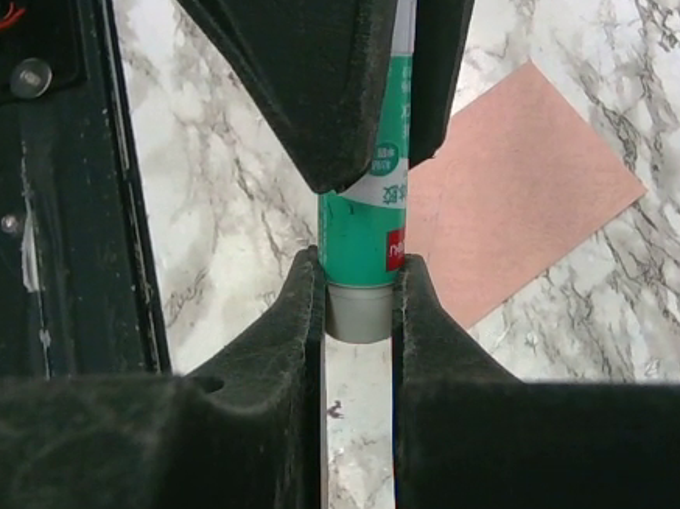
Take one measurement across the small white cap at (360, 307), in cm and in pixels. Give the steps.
Real size ≈ 1.2 cm
Edges: (360, 287), (360, 343)
Size in pixels = 343 - 287 = 56 px
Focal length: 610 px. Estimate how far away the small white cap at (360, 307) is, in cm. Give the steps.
Depth = focal length × real size / size in pixels = 610 × 1.2 / 56 = 13.1 cm
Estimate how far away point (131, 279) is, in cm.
38.4
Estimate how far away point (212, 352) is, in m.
0.371
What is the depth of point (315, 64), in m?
0.099
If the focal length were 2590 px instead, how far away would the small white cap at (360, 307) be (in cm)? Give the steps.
Depth = focal length × real size / size in pixels = 2590 × 1.2 / 56 = 55.5 cm
